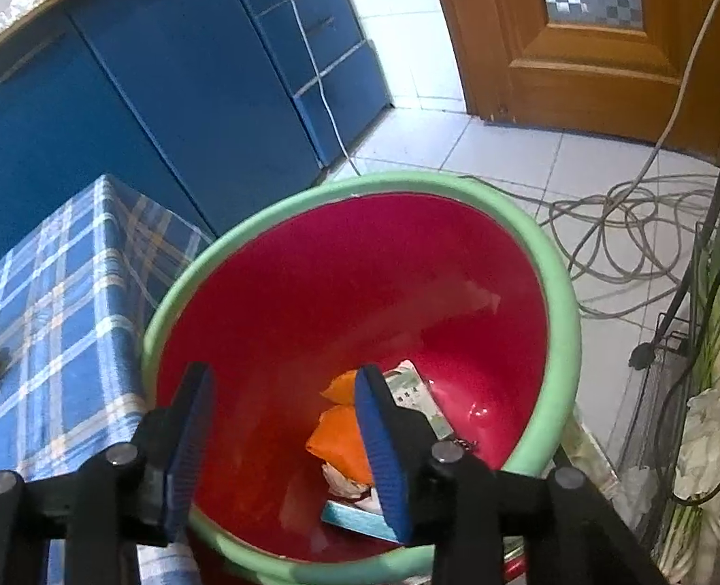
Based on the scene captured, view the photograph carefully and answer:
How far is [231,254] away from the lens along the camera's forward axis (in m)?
0.285

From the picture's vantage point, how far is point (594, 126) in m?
0.947

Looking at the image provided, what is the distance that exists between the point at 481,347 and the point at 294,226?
0.192 m

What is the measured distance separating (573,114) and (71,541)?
1223 mm

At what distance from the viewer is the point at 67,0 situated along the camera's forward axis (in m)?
0.467

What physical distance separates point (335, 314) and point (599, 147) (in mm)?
999

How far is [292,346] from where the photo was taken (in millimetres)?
363

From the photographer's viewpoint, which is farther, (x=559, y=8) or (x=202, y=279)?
(x=559, y=8)

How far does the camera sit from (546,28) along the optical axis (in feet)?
2.632

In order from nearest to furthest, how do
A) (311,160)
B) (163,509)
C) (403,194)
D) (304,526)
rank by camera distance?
(163,509) < (403,194) < (304,526) < (311,160)

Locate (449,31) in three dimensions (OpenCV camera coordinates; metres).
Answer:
(0.269, -0.681, 0.944)

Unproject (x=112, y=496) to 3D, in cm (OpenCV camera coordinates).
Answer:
(-4.3, 3.8, 6.0)

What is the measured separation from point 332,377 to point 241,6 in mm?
859

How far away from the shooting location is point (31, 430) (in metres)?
0.190

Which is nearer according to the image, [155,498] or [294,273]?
[155,498]

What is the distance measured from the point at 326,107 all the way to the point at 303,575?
114.1 centimetres

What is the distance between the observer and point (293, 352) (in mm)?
366

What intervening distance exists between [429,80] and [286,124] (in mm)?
517

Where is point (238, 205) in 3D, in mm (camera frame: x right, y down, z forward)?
(-293, -212, 973)

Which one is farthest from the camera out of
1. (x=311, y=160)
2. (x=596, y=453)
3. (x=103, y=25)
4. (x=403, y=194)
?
(x=311, y=160)

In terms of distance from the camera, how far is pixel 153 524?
0.202 feet

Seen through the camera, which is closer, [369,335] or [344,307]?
[344,307]

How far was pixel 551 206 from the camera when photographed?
0.906m
